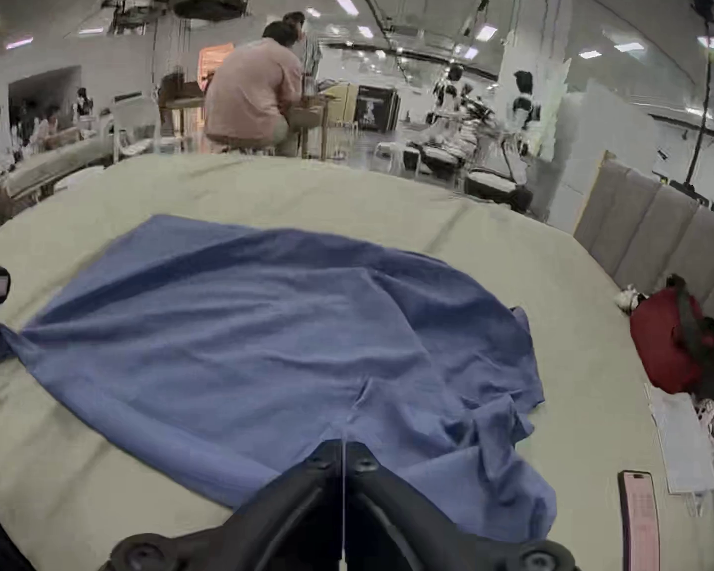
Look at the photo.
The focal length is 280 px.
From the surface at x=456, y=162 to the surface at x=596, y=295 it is 130 in.
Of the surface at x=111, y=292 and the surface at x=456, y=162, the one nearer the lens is the surface at x=111, y=292.
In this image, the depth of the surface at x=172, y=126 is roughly 86 in.
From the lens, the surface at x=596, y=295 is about 20 in away.
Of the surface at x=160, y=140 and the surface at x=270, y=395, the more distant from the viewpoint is the surface at x=160, y=140.
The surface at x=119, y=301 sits 11 in from the camera.
